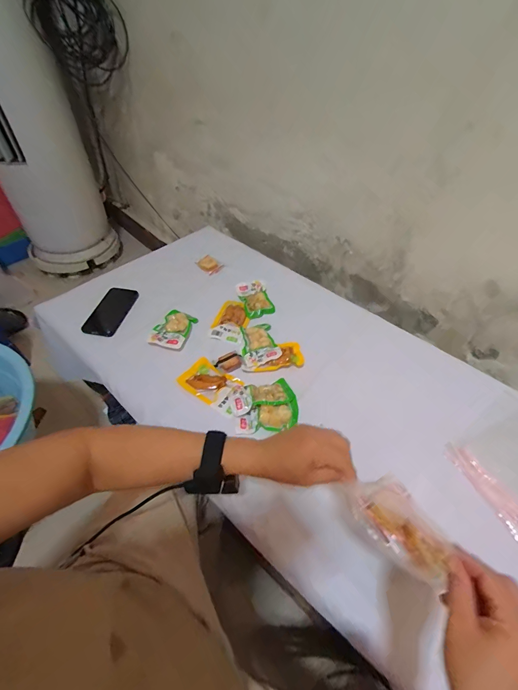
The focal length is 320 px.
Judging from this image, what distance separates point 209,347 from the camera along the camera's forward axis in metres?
0.738

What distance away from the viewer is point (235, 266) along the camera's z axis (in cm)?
91.6

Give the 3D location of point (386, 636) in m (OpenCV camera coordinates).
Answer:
(0.170, 0.388, 0.429)

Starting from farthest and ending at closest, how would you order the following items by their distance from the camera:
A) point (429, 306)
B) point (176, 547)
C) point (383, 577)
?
point (429, 306), point (176, 547), point (383, 577)

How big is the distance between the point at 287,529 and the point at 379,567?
0.445ft

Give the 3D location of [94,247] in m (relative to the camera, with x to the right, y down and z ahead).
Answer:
(-0.773, -0.455, 1.510)

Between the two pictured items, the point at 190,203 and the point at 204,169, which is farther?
the point at 190,203

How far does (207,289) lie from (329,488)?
57.9 cm

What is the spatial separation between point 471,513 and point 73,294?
0.981 metres

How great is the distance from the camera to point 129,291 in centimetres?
81.8

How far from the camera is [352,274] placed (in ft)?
3.253

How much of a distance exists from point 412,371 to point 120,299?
70.2 cm

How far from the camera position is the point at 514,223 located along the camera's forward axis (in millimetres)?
680

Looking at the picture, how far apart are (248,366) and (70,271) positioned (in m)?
1.283

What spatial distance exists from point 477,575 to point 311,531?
0.816 ft

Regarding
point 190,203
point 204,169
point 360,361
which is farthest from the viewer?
point 190,203

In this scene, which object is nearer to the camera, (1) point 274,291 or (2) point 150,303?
(2) point 150,303

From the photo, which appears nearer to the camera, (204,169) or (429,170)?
(429,170)

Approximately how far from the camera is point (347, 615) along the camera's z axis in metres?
0.450

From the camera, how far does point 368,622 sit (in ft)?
1.437

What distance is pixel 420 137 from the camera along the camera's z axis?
0.717 meters

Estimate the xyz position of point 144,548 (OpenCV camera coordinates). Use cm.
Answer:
(-17.5, 30.9, 49.0)

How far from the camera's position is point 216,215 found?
1.294 meters
